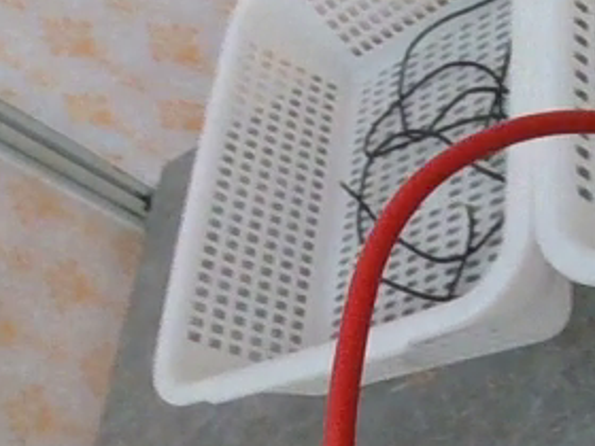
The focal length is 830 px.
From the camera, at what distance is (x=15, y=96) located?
2.761 ft

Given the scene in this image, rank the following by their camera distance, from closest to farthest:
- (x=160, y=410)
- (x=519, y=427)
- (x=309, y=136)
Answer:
(x=519, y=427), (x=309, y=136), (x=160, y=410)

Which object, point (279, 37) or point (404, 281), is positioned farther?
point (279, 37)

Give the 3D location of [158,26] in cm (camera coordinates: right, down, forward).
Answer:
(-11.5, -16.2, 73.0)

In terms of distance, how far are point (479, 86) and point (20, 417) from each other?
0.521 metres

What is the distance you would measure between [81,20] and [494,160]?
1.313 feet

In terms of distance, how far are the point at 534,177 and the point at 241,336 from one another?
9.85 inches

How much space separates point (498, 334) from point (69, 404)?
1.793ft

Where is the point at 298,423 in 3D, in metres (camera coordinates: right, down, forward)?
(0.001, 0.134, 0.546)

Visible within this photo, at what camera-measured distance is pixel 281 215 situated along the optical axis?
0.590m

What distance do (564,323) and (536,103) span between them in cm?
11.9

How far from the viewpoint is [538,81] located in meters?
0.368

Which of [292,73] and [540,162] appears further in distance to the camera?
[292,73]

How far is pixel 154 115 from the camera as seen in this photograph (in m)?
0.834

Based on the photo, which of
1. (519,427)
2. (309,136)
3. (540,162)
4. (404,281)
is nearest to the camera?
(540,162)

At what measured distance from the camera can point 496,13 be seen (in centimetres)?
58.1

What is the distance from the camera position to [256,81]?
24.73 inches

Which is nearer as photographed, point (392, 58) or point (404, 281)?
point (404, 281)

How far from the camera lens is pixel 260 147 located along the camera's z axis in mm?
606

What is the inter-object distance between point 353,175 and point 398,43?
110 millimetres

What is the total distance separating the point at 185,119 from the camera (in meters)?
0.829

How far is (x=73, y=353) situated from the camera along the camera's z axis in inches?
33.11

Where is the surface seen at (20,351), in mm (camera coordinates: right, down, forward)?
(-266, 124, 806)
